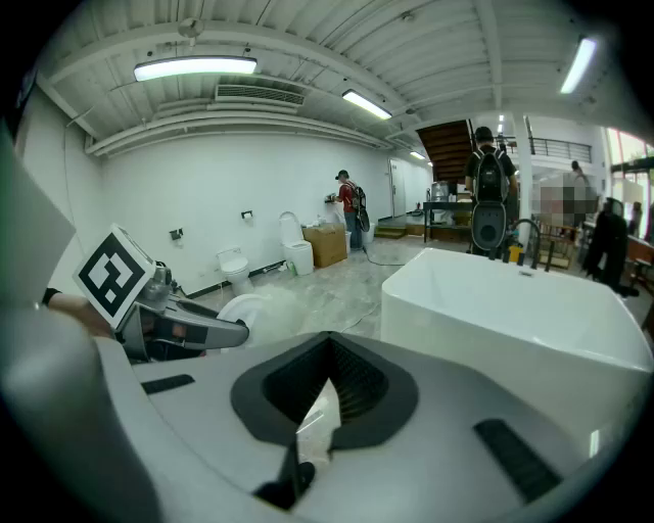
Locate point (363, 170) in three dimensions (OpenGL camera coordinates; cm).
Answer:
(89.7, 234.9, -370.0)

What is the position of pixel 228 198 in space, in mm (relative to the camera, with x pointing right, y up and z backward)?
(-1574, 942, -2071)

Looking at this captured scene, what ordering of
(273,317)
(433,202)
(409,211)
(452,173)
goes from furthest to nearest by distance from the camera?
1. (409,211)
2. (452,173)
3. (433,202)
4. (273,317)

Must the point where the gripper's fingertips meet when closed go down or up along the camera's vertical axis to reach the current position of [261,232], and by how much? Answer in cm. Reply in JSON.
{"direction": "up", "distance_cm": 51.0}

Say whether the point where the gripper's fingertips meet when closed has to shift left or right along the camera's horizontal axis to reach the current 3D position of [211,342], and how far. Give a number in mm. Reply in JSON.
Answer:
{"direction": "left", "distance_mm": 118}

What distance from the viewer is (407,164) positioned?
5.058m

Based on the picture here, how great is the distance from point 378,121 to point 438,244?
3.048 meters

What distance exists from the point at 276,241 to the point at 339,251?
1.157 meters

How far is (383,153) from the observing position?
162.70 inches

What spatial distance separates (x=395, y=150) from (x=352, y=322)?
5761 millimetres

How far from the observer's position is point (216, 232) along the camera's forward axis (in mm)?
2058

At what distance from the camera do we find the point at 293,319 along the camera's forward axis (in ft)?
0.643

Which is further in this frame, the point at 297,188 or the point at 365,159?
the point at 365,159

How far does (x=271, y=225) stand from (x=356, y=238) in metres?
1.621

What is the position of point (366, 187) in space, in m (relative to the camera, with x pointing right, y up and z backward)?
(0.999, 1.931, -3.887)

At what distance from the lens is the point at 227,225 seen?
2144 mm

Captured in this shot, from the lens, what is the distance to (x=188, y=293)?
1.905m

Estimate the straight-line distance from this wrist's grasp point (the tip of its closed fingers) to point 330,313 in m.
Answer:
1.382

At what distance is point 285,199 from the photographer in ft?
8.705

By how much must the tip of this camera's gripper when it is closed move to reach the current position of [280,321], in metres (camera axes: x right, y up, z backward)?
(-0.056, -0.028, -0.080)

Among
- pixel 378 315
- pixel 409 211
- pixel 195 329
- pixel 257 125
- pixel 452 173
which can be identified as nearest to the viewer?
pixel 195 329

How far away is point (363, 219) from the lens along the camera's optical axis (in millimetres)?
2785

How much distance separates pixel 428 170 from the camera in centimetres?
627.1

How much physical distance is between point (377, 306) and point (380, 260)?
1156 mm

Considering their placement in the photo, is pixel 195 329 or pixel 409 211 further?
pixel 409 211

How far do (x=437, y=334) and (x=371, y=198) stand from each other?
416.6 centimetres
